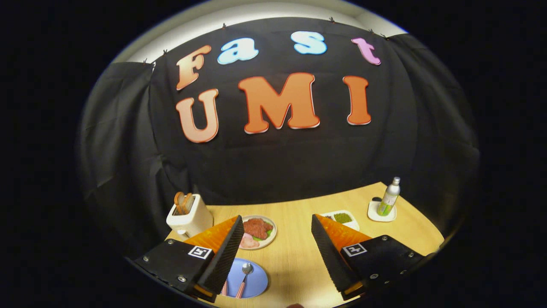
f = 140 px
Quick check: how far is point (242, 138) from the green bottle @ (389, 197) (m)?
Approximately 0.682 metres

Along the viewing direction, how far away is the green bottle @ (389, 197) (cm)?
Approximately 34.6 centimetres

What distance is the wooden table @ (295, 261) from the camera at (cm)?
Approximately 30.9 centimetres

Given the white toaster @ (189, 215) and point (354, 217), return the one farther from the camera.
Point (354, 217)

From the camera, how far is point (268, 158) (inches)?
Approximately 26.7 inches

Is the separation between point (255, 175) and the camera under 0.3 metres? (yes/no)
No

